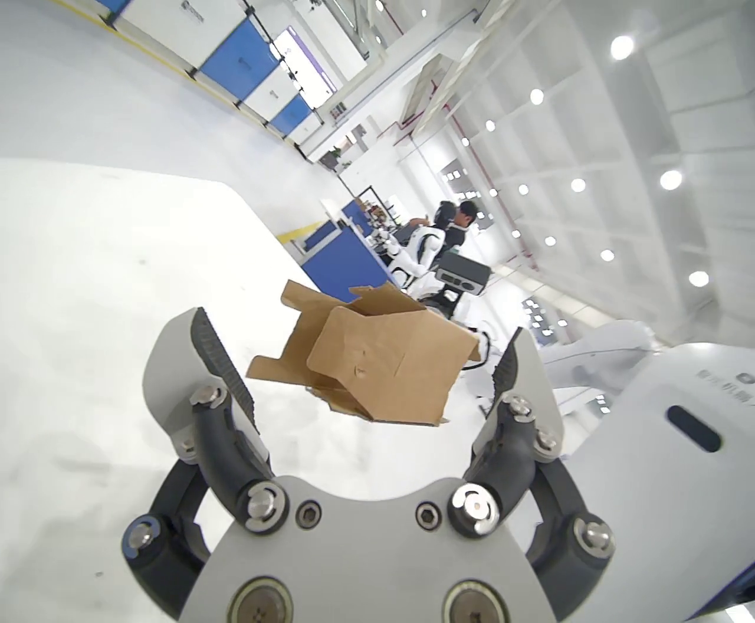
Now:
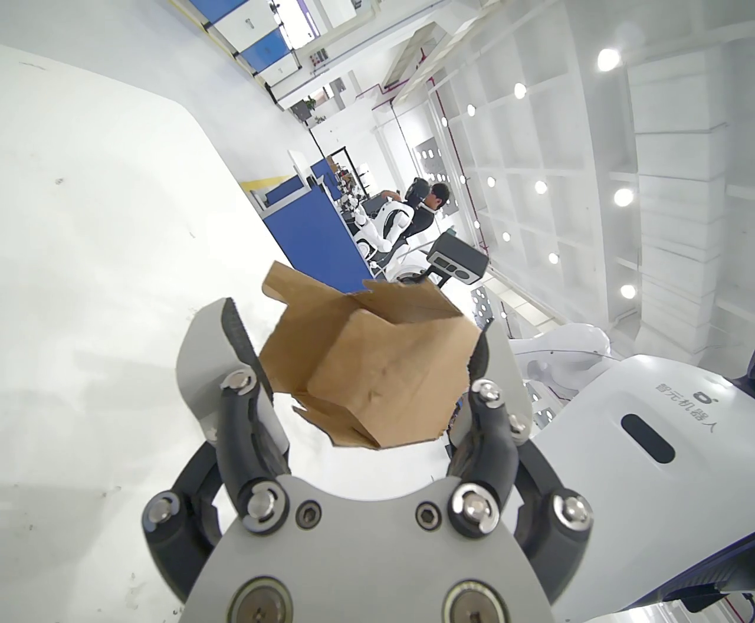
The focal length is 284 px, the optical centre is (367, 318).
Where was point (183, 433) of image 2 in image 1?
hidden
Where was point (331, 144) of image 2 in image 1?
[359, 185]
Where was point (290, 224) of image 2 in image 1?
[327, 265]
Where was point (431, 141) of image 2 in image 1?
[455, 163]
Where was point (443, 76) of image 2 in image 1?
[457, 101]
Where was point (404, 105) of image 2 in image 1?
[424, 135]
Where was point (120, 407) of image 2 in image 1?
hidden
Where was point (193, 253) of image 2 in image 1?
[242, 302]
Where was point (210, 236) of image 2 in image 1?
[255, 285]
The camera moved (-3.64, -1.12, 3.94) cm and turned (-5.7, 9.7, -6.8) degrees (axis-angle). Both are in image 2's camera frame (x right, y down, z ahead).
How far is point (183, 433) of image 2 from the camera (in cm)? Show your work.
In image 1: hidden, so can't triangulate
Estimated depth ≈ 24.1 cm
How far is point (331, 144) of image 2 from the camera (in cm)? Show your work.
In image 1: (359, 185)
Lens distortion: small
Corrected for the turn = (359, 185) rotated by (5.7, -9.7, 6.8) degrees = (327, 143)
Disparity in x = 327 - 331 = -4 px, too small to triangulate
Estimated depth ≈ 621.9 cm
